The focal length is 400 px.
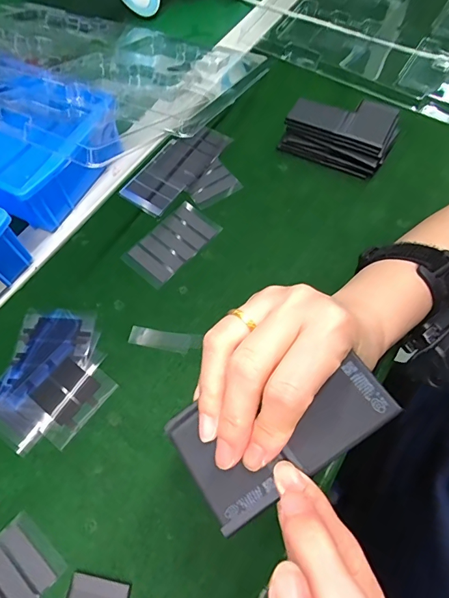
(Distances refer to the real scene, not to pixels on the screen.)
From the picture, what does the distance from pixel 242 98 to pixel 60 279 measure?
0.296 metres

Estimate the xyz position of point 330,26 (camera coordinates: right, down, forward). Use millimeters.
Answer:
(147, -376, 550)

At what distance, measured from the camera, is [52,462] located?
11.50 inches

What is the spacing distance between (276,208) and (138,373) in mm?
207

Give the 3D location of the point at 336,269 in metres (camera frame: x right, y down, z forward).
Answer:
(0.099, -0.026, 0.352)

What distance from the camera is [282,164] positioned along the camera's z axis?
1.373 feet

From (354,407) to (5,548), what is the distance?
0.839 ft

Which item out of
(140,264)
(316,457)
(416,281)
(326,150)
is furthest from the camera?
(326,150)

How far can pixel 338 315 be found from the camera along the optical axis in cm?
17.6

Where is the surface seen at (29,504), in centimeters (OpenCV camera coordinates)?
(-13.8, 14.5, 28.2)

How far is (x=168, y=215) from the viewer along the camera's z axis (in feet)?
1.274

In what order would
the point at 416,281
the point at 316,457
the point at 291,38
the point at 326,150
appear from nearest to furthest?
the point at 316,457
the point at 416,281
the point at 326,150
the point at 291,38

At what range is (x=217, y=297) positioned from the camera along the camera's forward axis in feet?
1.136

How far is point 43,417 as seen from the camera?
30.5 centimetres

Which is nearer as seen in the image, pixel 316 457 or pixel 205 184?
pixel 316 457

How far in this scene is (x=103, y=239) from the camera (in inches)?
14.93

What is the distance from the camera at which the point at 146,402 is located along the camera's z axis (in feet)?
1.018

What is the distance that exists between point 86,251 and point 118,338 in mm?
97

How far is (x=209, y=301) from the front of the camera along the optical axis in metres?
0.345

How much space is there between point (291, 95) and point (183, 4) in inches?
9.58

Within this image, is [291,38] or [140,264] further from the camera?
[291,38]

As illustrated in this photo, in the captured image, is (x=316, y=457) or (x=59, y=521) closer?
(x=316, y=457)

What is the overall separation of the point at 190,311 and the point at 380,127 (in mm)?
276
